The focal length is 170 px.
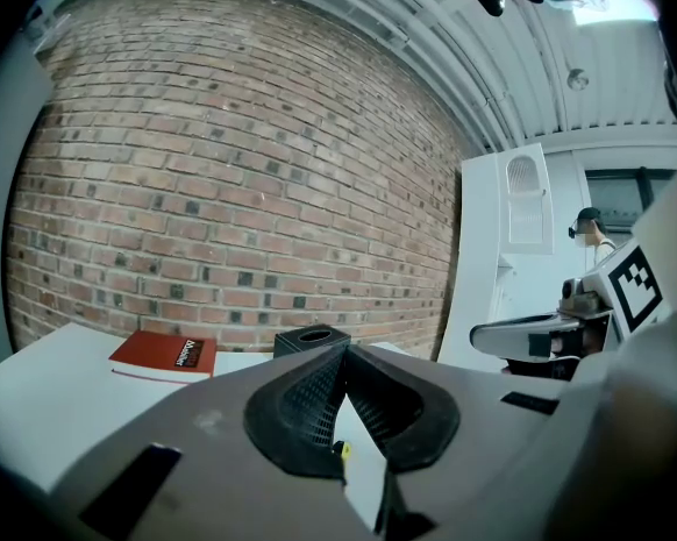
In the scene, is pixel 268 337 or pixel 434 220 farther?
pixel 434 220

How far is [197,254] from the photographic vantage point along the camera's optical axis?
1.299ft

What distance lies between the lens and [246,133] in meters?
0.403

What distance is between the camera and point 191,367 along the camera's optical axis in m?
0.295

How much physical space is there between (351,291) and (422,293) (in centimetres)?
47.8

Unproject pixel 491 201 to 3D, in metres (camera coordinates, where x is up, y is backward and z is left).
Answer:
(0.390, -0.785, -0.896)

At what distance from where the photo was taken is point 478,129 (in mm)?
1126

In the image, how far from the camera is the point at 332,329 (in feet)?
1.833

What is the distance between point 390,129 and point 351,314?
2.839 feet

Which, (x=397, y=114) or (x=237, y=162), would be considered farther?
(x=397, y=114)

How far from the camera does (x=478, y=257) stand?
0.850 meters

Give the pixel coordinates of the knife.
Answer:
(339,450)

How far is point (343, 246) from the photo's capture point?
2.042ft

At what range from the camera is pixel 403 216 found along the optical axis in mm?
762

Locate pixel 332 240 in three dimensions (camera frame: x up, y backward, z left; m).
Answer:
(0.104, -0.596, 0.022)

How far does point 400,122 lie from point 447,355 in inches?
53.48

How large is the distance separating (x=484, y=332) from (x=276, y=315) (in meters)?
0.522

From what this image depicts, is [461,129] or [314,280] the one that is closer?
[314,280]
